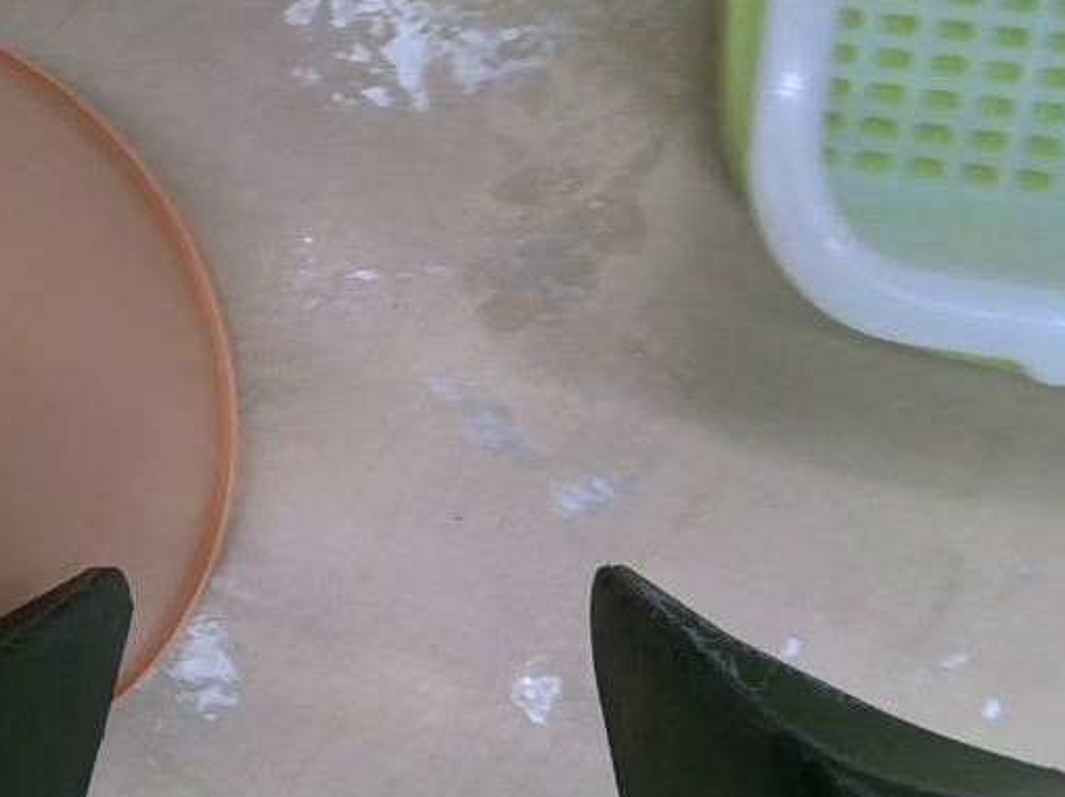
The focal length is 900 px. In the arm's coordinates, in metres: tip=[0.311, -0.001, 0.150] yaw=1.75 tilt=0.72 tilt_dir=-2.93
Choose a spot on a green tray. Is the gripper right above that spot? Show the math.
Green tray: pixel (1013, 132)
Going straight down, the gripper lands at: (393, 457)
Error right in the picture ≈ 0.177 m
Error up in the picture ≈ 0.099 m
Picture right, in the arm's axes = (cos(yaw), sin(yaw)) = (cos(1.75), sin(1.75)) = (-0.178, 0.984)
Picture up, in the arm's axes = (-sin(yaw), cos(yaw)) = (-0.984, -0.178)
Move = error right * picture right + error up * picture up = 0.177 * (-0.178, 0.984) + 0.099 * (-0.984, -0.178) = (-0.129, 0.157) m
Target = tip + move = (0.311, -0.001) + (-0.129, 0.157) = (0.182, 0.156) m
Length of the move = sqrt((-0.129)^2 + 0.157^2) = 0.203 m
Lined up (within 0.02 m)? 0.203 >= 0.02, so no
